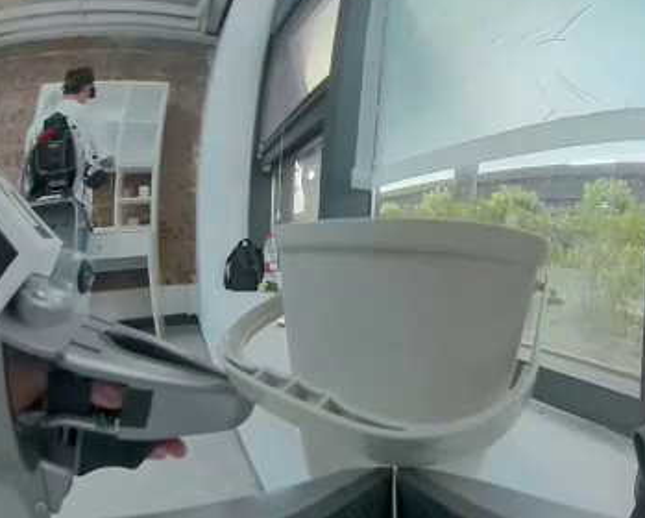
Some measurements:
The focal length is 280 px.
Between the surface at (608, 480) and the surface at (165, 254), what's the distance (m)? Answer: ~2.707 meters
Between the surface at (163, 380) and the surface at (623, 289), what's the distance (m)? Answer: ~0.476 meters
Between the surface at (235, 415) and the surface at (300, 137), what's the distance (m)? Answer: ~1.079 meters
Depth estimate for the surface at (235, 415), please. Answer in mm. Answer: ~128 millimeters
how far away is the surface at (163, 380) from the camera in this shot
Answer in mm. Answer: ~107 millimeters
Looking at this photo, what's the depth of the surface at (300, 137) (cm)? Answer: ~107.0 centimeters
